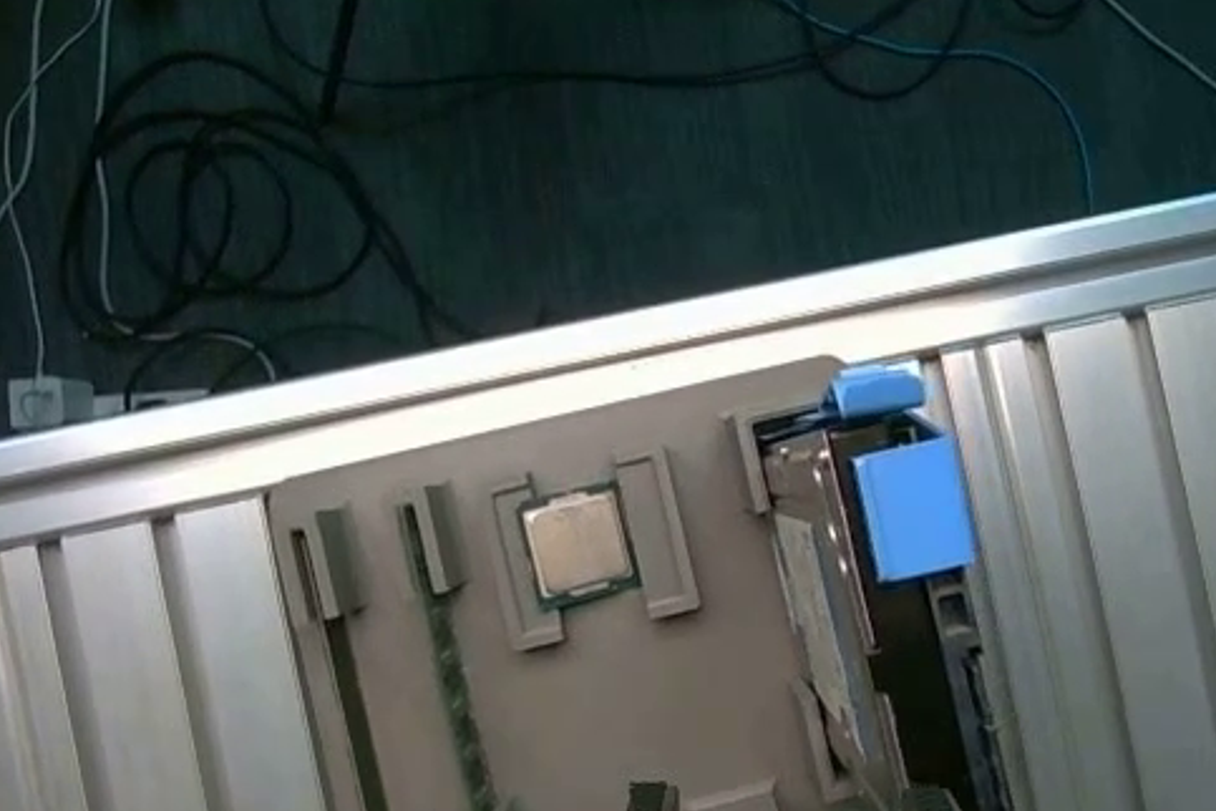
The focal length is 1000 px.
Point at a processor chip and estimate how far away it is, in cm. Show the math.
Position in the image: (577, 545)
Edges: (564, 495), (590, 598)
Size in pixels = √((590 − 564)² + (598 − 495)²) = 106 px
Actual size ≈ 3.6 cm
Distance = focal length × actual size ÷ size in pixels = 1000 × 3.6 ÷ 106 = 34.0 cm
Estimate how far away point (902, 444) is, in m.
0.210
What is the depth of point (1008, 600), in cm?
36.4
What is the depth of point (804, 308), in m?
0.364
